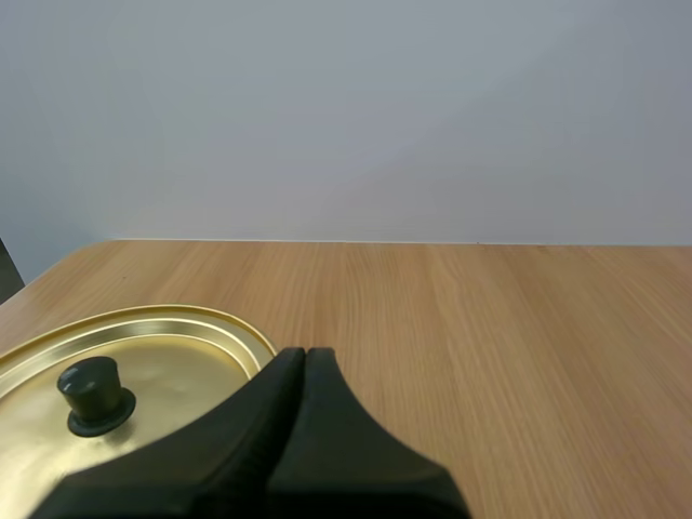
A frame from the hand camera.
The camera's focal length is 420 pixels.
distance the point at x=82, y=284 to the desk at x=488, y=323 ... 15.9 inches.
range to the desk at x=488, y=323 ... 14.4 inches.
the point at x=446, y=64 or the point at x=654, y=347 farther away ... The point at x=446, y=64.
